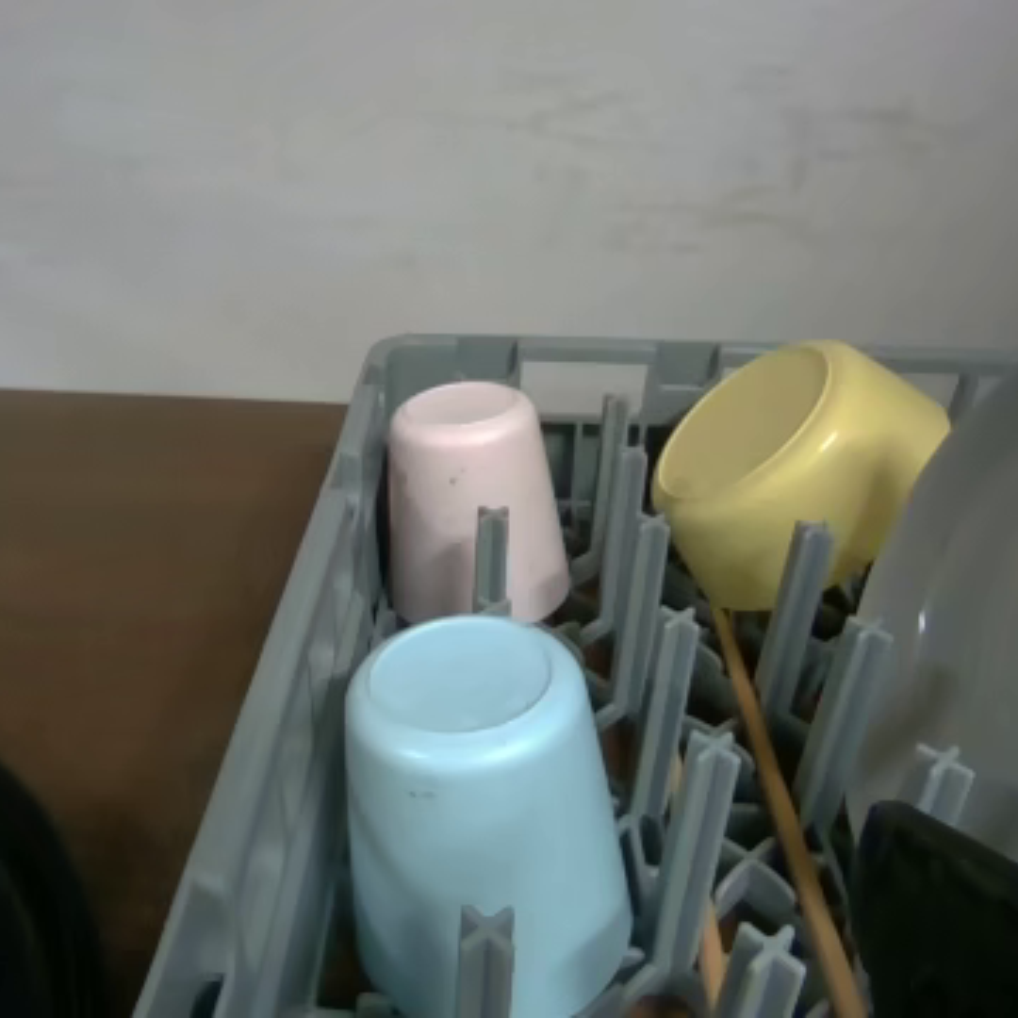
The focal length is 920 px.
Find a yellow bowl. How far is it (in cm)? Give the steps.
Pixel: (801, 442)
Edges: (711, 598), (858, 354)
Size in pixels = √((858 − 711)² + (598 − 354)²) = 285 px
Real size ≈ 10.8 cm
Depth = focal length × real size / size in pixels = 920 × 10.8 / 285 = 34.9 cm
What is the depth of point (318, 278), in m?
0.598
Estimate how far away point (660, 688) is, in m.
0.269
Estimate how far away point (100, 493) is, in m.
0.526
